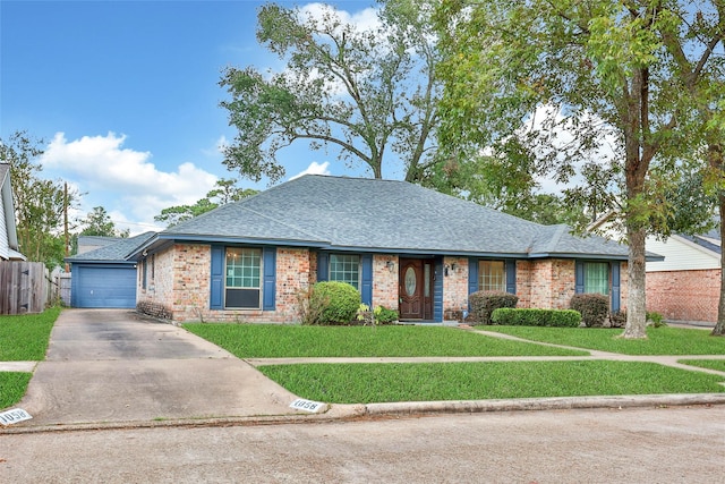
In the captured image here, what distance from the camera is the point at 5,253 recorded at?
2577 cm

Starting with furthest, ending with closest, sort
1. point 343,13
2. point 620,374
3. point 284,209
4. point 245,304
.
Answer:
point 343,13, point 284,209, point 245,304, point 620,374

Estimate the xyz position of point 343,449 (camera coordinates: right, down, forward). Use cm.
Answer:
(-18, 201, 627)

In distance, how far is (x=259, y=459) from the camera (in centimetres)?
581

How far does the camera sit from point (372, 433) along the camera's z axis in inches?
278

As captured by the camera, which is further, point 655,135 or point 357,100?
point 357,100

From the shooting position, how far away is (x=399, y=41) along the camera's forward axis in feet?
119

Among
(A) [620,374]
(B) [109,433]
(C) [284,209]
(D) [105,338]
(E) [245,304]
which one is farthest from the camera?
(C) [284,209]

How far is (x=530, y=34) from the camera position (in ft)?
53.2

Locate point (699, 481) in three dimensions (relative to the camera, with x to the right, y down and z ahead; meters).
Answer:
(2.78, 1.97, 5.34)

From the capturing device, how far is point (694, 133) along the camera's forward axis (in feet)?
55.2

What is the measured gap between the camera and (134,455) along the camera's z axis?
5918 mm

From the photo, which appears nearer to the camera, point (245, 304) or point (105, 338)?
point (105, 338)

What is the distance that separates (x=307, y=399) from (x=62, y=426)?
9.55 feet

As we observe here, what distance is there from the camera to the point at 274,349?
12695 millimetres

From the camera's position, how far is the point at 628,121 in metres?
18.0

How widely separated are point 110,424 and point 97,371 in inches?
117

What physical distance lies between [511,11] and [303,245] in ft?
29.4

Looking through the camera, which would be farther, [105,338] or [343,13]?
[343,13]

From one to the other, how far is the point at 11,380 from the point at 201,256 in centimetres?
1077

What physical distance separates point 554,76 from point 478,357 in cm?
947

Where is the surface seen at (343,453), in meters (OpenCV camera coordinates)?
(-0.18, 1.99, 6.08)

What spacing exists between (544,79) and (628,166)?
3350 mm
